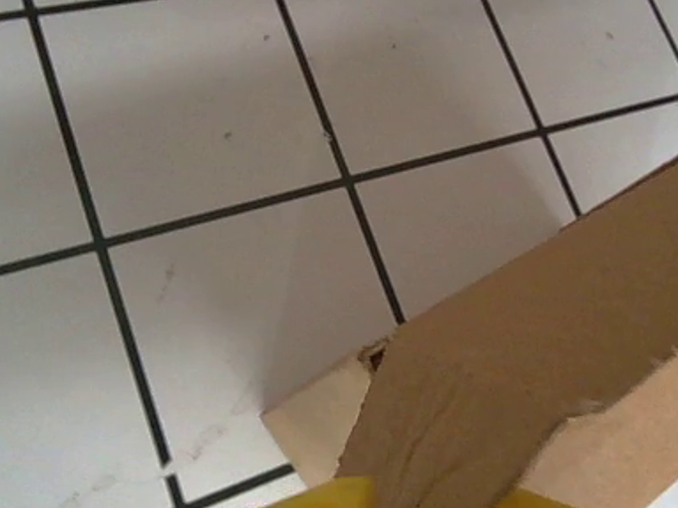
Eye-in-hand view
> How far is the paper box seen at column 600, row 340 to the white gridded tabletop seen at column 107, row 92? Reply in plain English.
It's about 24 cm.
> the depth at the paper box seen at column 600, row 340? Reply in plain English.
9 cm.
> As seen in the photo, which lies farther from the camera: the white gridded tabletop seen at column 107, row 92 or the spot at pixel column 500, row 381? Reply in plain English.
the white gridded tabletop seen at column 107, row 92
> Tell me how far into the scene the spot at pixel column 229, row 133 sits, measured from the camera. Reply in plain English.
29 cm from the camera.
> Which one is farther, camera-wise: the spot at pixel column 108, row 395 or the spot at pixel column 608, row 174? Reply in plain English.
The spot at pixel column 608, row 174 is more distant.
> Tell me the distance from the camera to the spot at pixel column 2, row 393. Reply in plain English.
Estimated at 25 cm.
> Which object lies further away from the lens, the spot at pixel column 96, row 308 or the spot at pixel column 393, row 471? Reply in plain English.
I'd go with the spot at pixel column 96, row 308.
